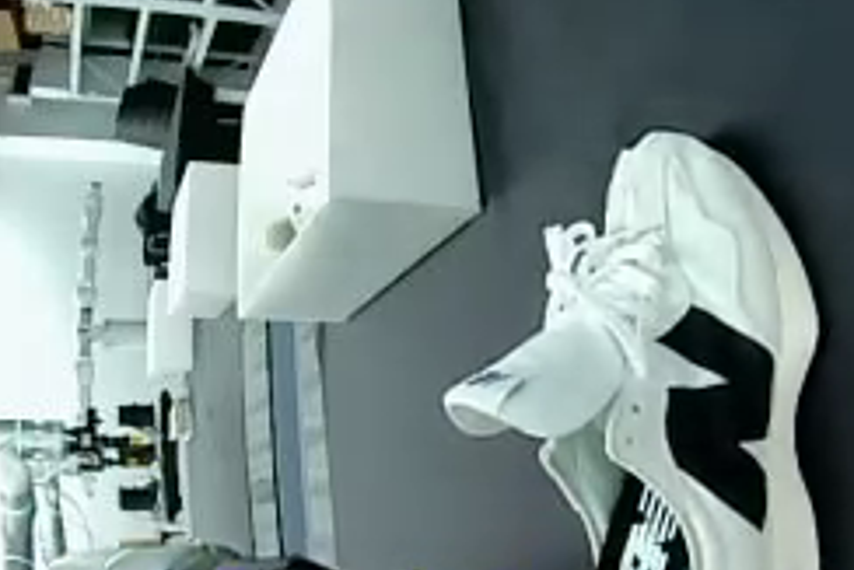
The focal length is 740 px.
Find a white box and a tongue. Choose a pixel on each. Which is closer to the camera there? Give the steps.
White box: pixel (355, 176), depth ≈ 57.1 cm
Tongue: pixel (558, 375), depth ≈ 31.7 cm
Comparison: 31.7 < 57.1
Closer: tongue
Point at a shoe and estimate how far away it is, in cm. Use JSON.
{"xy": [659, 382], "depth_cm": 32.8}
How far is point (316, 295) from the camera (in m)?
0.803
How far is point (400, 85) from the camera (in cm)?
61.9
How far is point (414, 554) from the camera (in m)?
0.748
